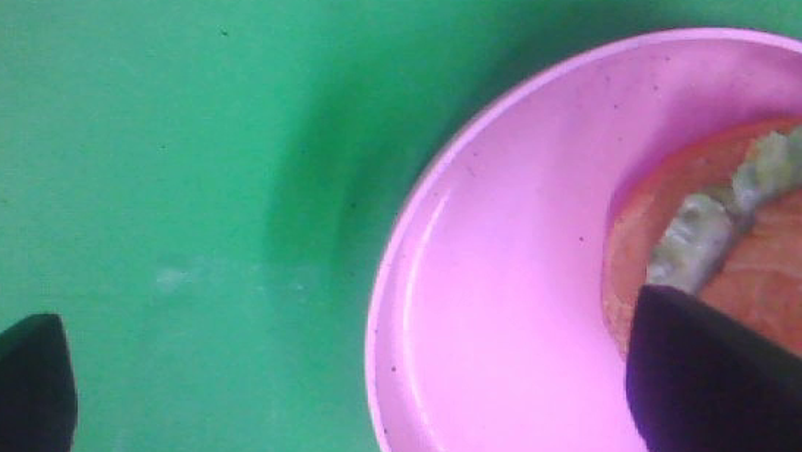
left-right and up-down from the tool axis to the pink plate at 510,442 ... 2.6 in right / 4.6 in down
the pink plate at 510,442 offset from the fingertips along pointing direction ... 4.3 in
